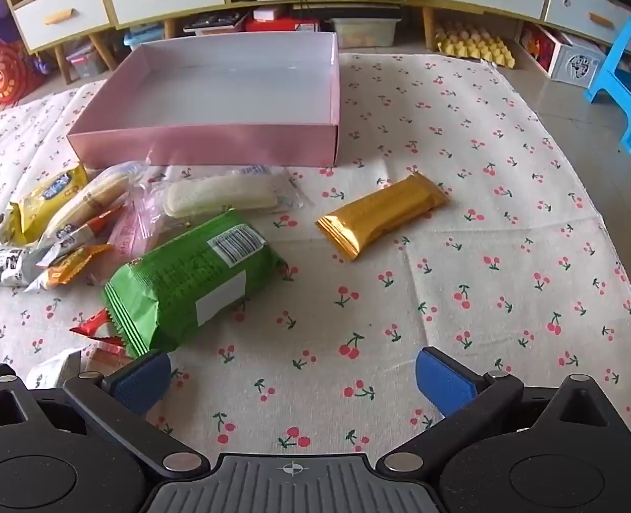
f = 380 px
Which lies at the greater depth: the spot at pixel [199, 314] or the spot at pixel [496, 62]? Reply in plain English.
Looks like the spot at pixel [496, 62].
Kindly provide the distance between the spot at pixel [496, 62] and the spot at pixel [287, 336]. Reply in plain English.
124.9 cm
Quick check: how far is the spot at pixel [62, 308] from the spot at pixel [58, 16]? Reply in plain English.
Estimated: 119.3 cm.
From this vantage point, how far off is the spot at pixel [62, 308]? Reply in plain English.
23.2 cm or so.
Compared with the spot at pixel [581, 128], is the spot at pixel [257, 119] closer to the camera?
yes
Please identify which of the spot at pixel [58, 16] and the spot at pixel [287, 336] is nearest the camera. Reply in plain English.
The spot at pixel [287, 336] is in front.
